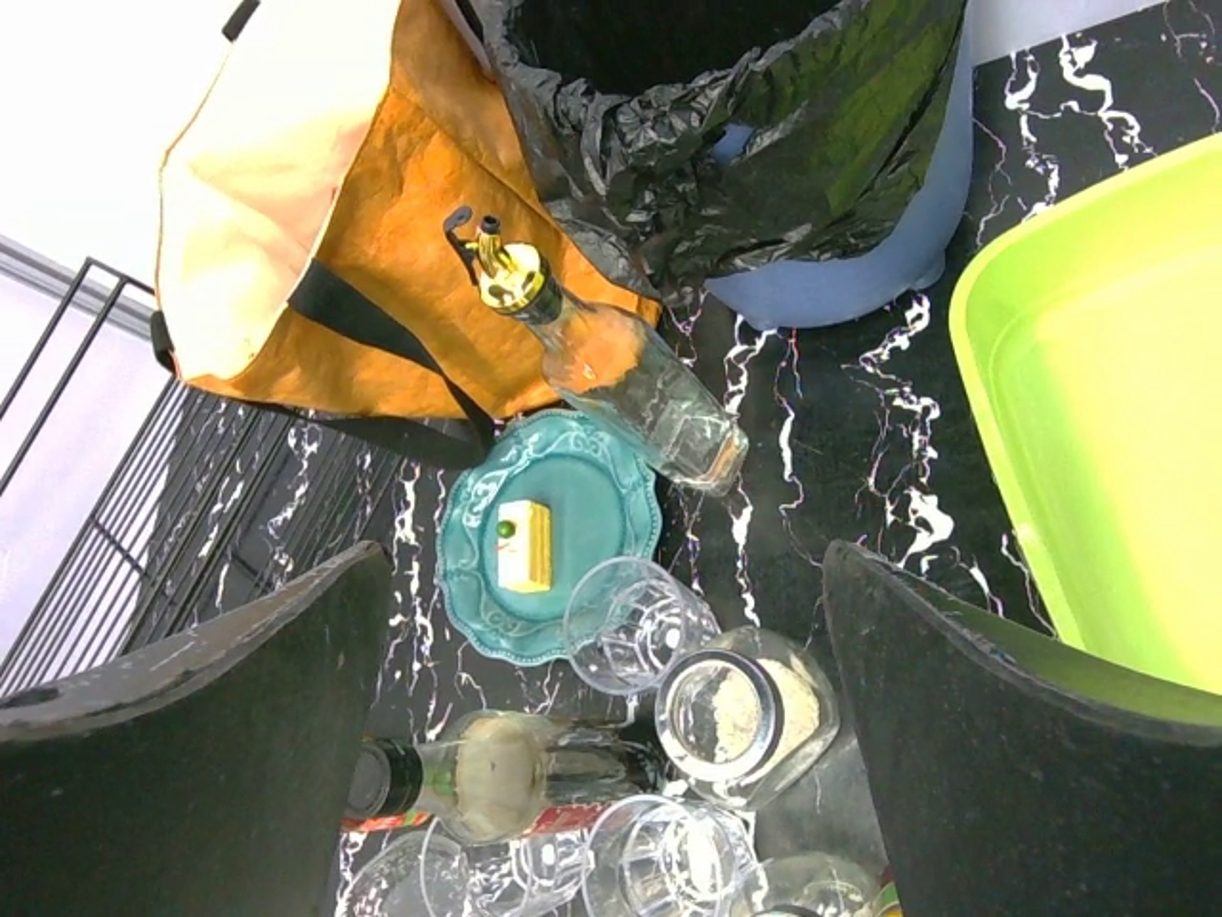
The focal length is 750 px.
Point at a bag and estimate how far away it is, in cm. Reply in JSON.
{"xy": [350, 123], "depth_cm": 41.8}
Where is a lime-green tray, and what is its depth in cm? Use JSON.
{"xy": [1089, 314], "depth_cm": 46.6}
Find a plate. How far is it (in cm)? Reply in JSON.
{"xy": [554, 459], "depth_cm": 62.1}
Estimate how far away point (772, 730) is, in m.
0.383
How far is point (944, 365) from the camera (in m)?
0.506
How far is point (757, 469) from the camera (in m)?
0.547
